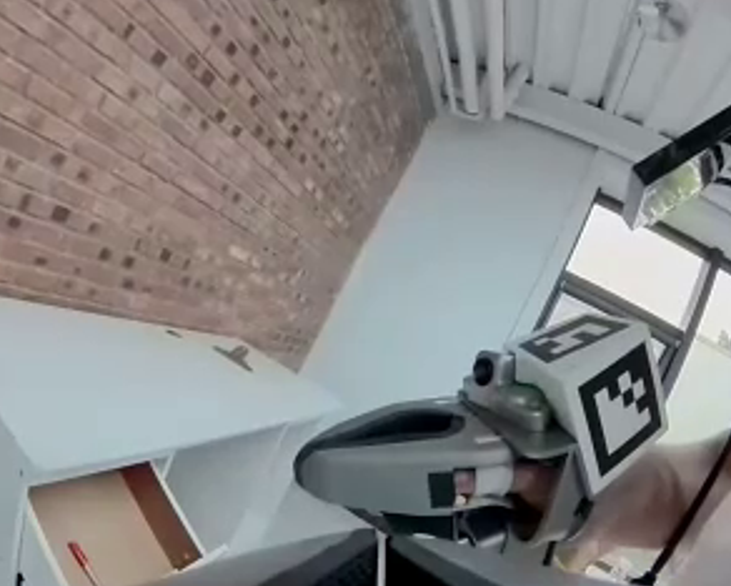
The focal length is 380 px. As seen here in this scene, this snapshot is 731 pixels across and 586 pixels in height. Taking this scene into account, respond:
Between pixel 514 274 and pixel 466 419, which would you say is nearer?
pixel 466 419

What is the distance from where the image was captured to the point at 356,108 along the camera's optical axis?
5.999ft

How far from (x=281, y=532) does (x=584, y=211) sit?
2.563m

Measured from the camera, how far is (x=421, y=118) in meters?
2.486

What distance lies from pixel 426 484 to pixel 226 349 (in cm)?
141.4

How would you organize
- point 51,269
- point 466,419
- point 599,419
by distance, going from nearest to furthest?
point 599,419 → point 466,419 → point 51,269

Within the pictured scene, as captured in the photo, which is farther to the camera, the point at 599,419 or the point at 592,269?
the point at 592,269

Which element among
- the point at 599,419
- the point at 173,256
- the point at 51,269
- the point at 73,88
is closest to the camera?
the point at 599,419

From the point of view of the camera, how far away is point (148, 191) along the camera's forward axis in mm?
1064

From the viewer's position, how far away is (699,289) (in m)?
2.098

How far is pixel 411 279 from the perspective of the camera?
2.416m

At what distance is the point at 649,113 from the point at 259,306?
260.1 centimetres

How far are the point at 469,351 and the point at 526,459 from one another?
2132mm

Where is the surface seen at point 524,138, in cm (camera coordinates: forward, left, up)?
(244.2, -107.1, 108.0)

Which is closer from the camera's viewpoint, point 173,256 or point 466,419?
point 466,419

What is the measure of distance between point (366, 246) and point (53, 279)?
1.894m

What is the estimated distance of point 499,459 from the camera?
164mm

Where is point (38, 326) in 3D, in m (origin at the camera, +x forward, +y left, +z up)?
(0.729, 0.762, -0.053)

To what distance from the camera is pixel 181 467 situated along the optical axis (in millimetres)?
1271

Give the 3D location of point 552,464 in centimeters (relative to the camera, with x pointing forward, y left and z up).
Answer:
(16.1, -9.2, -8.2)

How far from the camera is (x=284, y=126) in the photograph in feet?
4.800

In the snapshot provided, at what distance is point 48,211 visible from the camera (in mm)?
812

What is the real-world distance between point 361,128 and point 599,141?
1.526 m
